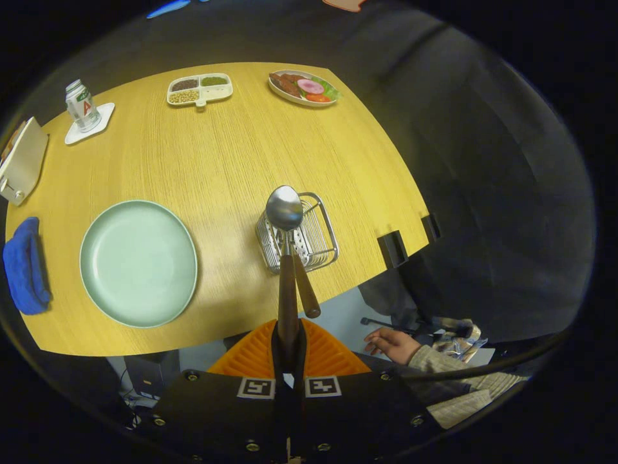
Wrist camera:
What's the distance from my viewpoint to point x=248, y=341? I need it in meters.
0.101 m.
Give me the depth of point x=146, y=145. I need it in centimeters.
28.5 cm.
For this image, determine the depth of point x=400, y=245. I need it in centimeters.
41.7 cm.
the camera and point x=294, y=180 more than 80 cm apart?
No.
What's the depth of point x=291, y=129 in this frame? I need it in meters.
0.419 m.
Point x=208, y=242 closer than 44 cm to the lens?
Yes.
